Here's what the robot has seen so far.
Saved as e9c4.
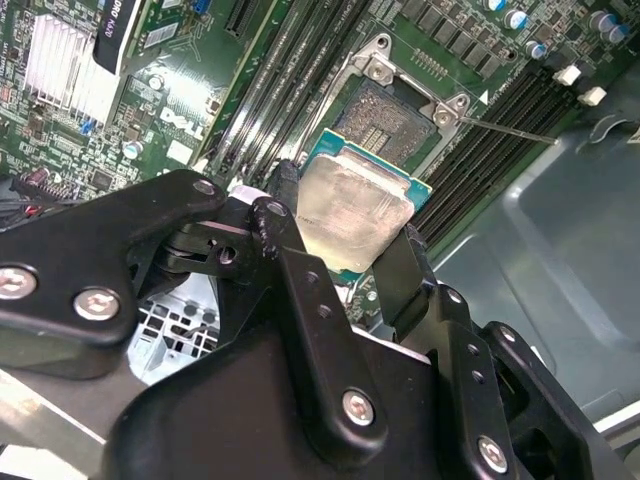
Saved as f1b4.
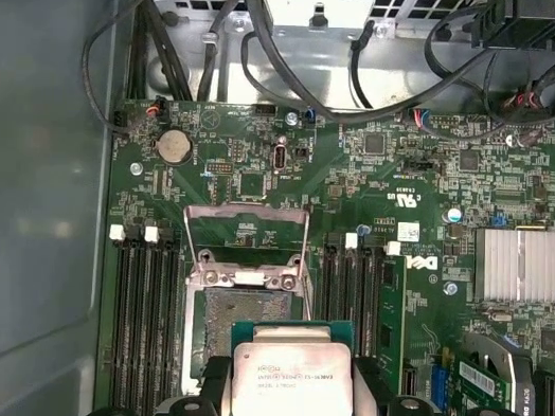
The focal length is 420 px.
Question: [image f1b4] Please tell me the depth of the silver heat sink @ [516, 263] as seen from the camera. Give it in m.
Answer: 0.243 m

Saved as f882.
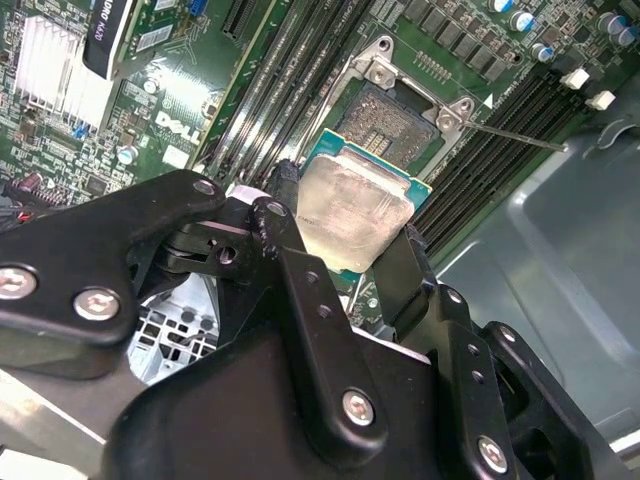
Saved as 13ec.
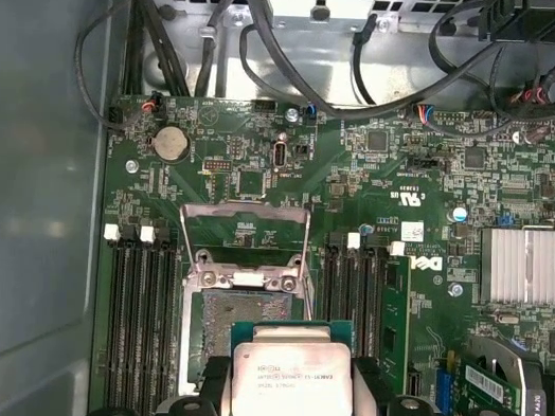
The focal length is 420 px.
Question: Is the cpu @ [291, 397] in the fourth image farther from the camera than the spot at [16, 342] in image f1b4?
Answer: no

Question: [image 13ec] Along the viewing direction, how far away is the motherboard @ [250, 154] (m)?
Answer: 0.252 m

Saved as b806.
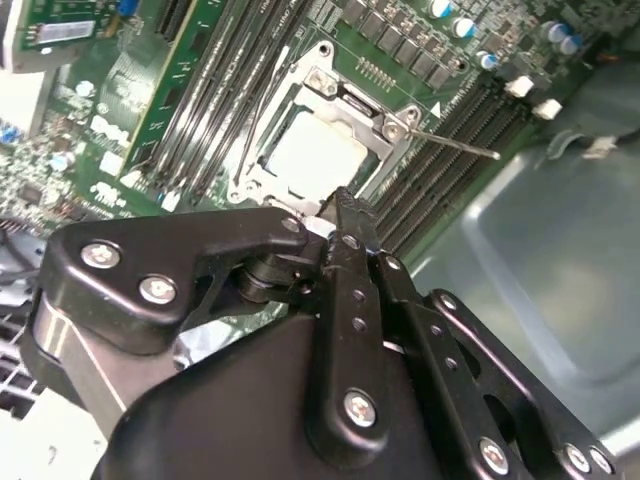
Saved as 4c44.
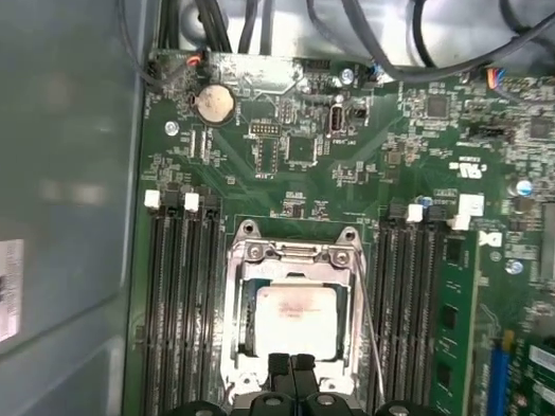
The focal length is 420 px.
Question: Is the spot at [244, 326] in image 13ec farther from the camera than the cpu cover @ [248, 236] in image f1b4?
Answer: no

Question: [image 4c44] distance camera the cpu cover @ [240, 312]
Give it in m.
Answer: 0.229 m

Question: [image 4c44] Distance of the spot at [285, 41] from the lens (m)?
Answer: 0.247 m

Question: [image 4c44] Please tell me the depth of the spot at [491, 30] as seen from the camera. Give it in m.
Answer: 0.250 m

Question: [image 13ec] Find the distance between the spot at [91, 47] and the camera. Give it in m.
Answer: 0.230 m

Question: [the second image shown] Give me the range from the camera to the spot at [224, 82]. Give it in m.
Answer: 0.278 m

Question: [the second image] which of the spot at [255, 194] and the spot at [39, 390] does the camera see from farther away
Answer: the spot at [255, 194]

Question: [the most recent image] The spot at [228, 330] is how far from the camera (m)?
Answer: 0.229 m

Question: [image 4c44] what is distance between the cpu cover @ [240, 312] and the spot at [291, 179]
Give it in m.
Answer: 0.078 m

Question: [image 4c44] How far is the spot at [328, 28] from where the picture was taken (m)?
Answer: 0.248 m

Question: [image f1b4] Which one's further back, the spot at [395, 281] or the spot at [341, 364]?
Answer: the spot at [395, 281]

